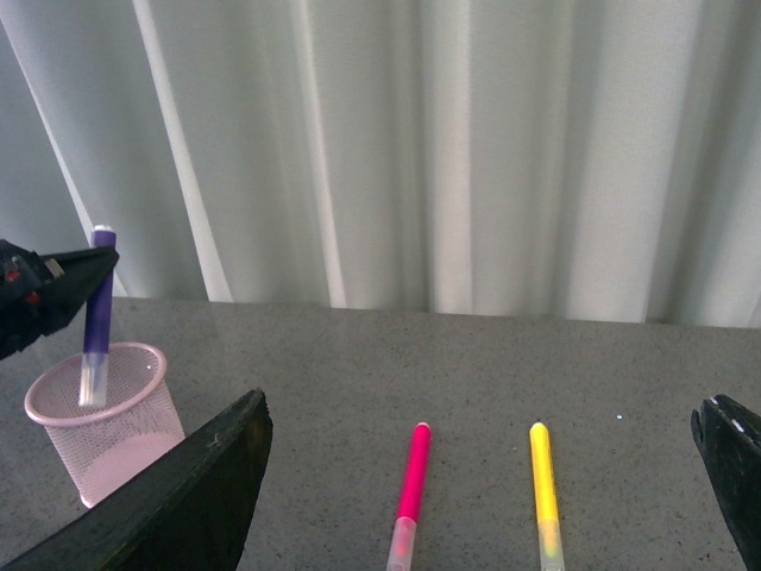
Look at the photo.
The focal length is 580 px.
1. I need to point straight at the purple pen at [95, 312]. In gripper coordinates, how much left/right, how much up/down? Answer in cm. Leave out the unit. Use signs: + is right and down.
(-23.4, +12.9)
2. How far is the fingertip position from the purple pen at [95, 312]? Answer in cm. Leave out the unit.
35.4
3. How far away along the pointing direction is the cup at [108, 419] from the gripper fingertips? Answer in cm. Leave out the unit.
16.9
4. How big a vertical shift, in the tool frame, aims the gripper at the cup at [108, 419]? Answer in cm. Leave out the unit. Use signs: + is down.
+16.5
